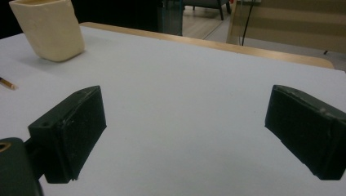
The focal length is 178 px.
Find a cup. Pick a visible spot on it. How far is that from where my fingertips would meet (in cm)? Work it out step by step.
Where the fingertips would meet: pixel (186, 108), depth ≈ 11.2 cm
Cup: pixel (48, 28), depth ≈ 32.9 cm
Ahead = object depth - fingertip depth = 32.9 - 11.2 = 21.7 cm
Right of the fingertips ≈ -24.1 cm
Down from the fingertips ≈ -13.7 cm
Total distance = √(ahead² + right² + down²) = √(21.7² + (-24.1)² + (-13.7)²) = 35.2 cm
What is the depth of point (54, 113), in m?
0.066
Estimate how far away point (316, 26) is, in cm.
125.7
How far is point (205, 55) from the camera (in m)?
0.395
